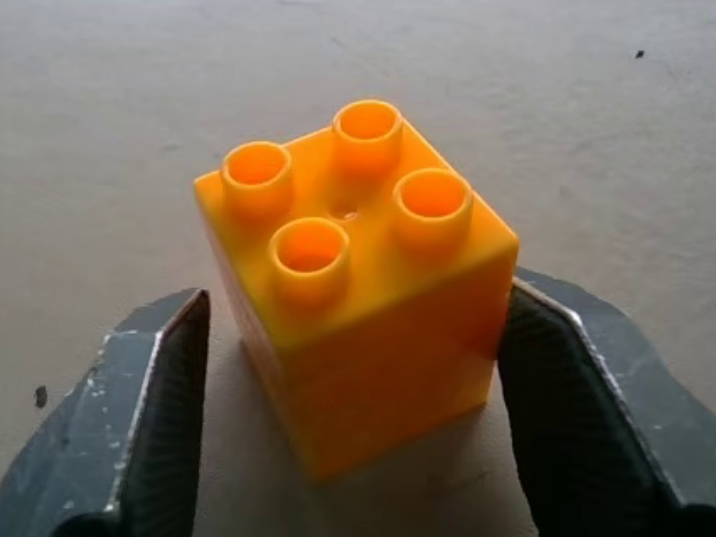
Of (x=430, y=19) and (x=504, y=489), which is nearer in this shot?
(x=504, y=489)

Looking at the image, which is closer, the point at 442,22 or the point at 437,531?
the point at 437,531

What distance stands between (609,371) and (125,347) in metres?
0.055

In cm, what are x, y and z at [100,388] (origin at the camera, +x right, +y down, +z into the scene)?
(-2.8, 1.3, 7.0)

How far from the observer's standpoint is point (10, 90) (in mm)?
179

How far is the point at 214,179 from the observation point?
0.323 ft

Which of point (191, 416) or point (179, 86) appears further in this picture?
point (179, 86)

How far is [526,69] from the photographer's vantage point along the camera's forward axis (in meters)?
0.180

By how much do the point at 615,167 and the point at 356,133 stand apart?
7.4cm

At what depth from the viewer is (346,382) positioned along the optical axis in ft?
0.285

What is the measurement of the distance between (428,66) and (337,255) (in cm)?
11.5

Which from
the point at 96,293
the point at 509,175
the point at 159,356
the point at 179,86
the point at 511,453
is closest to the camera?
the point at 159,356

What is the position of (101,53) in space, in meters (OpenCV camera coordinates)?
(-0.077, -0.065, 0.192)

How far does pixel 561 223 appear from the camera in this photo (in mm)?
138

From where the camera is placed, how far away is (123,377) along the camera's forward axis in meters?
0.072

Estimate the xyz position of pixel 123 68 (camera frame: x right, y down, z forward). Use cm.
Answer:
(-6.8, -5.8, 18.6)

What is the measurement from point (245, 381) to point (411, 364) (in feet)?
0.111

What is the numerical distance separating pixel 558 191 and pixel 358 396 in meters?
0.077

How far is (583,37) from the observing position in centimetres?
19.0

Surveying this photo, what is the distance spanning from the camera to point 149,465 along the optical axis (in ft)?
0.212

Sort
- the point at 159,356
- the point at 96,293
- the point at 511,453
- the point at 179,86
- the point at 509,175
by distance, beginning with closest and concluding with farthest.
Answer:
the point at 159,356, the point at 511,453, the point at 96,293, the point at 509,175, the point at 179,86

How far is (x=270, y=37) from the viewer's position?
0.195 m
